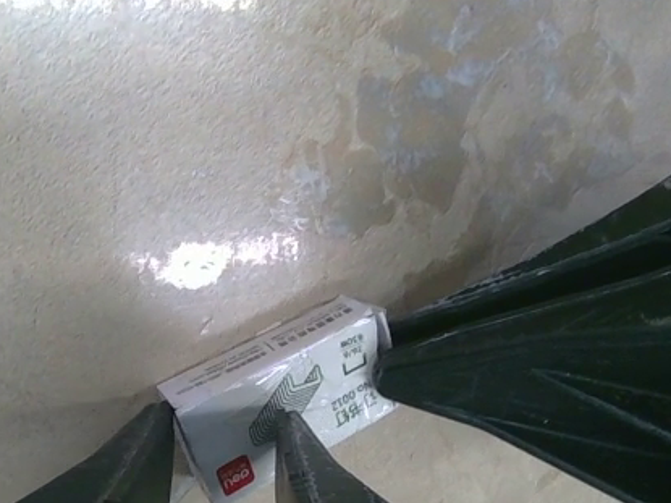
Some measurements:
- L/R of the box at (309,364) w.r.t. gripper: Right.
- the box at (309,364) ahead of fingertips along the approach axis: 1.0cm.
